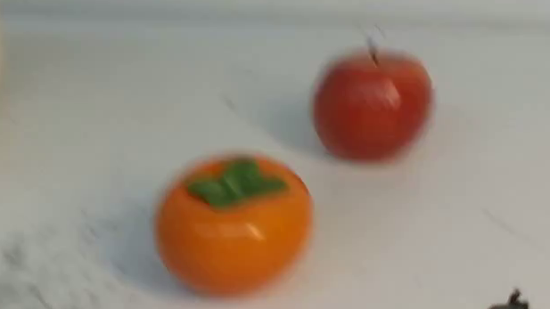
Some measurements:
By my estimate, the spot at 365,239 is 18.6 in from the camera.
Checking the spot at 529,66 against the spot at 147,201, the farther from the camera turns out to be the spot at 529,66.
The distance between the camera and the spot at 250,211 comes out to 15.5 in.
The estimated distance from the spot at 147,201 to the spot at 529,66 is 14.6 in.
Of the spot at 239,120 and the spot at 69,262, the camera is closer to the spot at 69,262.
